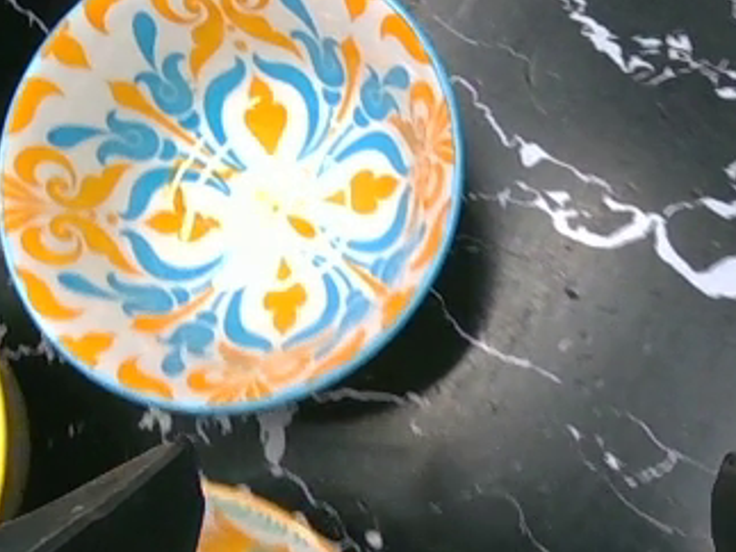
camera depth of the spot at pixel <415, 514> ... 256mm.
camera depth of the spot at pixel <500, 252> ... 264mm.
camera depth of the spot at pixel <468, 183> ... 269mm.
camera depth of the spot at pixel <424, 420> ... 260mm.
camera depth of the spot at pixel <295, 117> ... 273mm.
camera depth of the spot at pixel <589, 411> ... 249mm.
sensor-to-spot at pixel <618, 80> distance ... 264mm.
